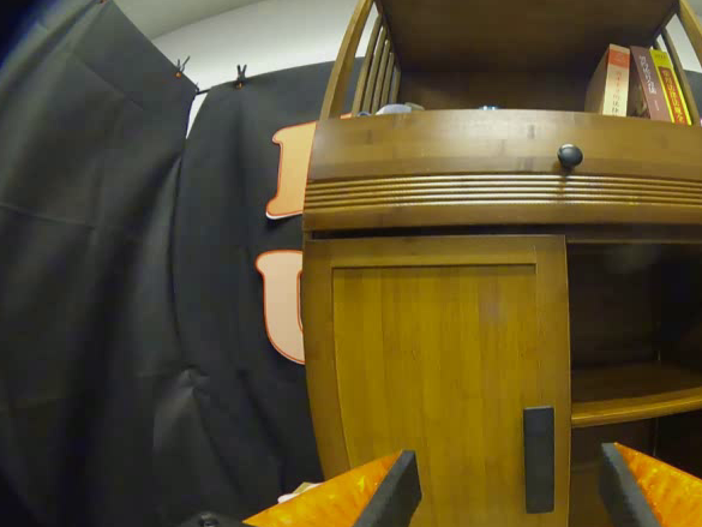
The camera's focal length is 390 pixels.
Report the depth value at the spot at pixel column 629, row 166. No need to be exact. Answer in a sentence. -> The spot at pixel column 629, row 166 sits about 318 mm away.
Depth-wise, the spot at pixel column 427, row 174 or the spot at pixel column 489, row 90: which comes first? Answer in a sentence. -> That would be the spot at pixel column 427, row 174.
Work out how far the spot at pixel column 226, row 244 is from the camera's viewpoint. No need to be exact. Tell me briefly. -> Close to 1082 mm.
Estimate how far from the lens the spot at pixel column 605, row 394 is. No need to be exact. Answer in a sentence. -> Its depth is about 384 mm.
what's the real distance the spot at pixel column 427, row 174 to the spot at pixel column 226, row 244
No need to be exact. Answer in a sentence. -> They're about 828 mm apart.
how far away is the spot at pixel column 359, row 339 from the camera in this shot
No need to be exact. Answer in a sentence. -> It's roughly 396 mm from the lens.
